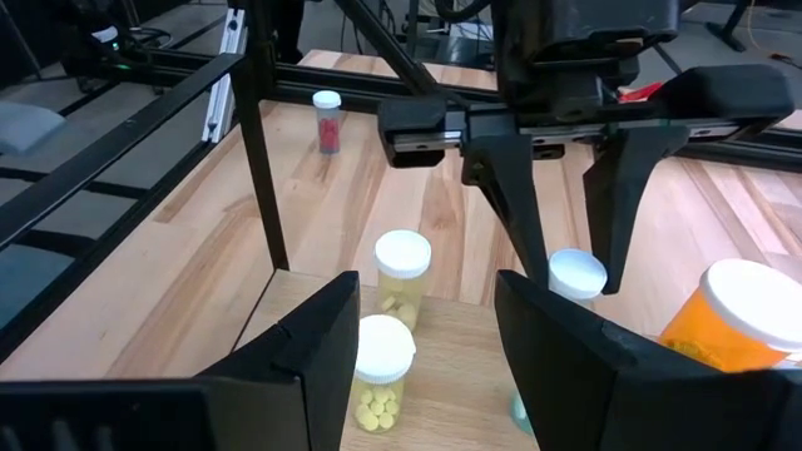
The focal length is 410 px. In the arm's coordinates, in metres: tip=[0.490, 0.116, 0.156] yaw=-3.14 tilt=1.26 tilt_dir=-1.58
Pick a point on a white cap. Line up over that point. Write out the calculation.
White cap: pixel (385, 351)
Going straight down, the gripper lands: below the image
Offset right in the image ~ -0.013 m
Offset up in the image ~ 0.015 m
Image right, in the arm's axes = (cos(yaw), sin(yaw)) = (cos(-3.14), sin(-3.14)) = (-1.000, -0.002)
Image up, in the arm's axes = (-sin(yaw), cos(yaw)) = (0.002, -1.000)
Move = offset right * image right + offset up * image up = -0.013 * (-1.000, -0.002) + 0.015 * (0.002, -1.000) = (0.013, -0.015) m
Target = tip + move = (0.490, 0.116) + (0.013, -0.015) = (0.503, 0.101) m
Length of the move = sqrt(0.013**2 + (-0.015)**2) = 0.01985 m
Lined up to begin with (within 0.02 m)? 0.01985 < 0.02, so yes
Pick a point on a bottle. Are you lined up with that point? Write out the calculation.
Bottle: pixel (402, 252)
Going straight down, the gripper lands: below the image
Offset right in the image ~ -0.006 m
Offset up in the image ~ 0.066 m
Image right, in the arm's axes = (cos(yaw), sin(yaw)) = (cos(-3.14), sin(-3.14)) = (-1.000, -0.002)
Image up, in the arm's axes = (-sin(yaw), cos(yaw)) = (0.002, -1.000)
Move = offset right * image right + offset up * image up = -0.006 * (-1.000, -0.002) + 0.066 * (0.002, -1.000) = (0.006, -0.066) m
Target = tip + move = (0.490, 0.116) + (0.006, -0.066) = (0.496, 0.050) m
Length of the move = sqrt(0.006**2 + (-0.066)**2) = 0.066 m
Lined up (within 0.02 m)? 0.066 >= 0.02, so no
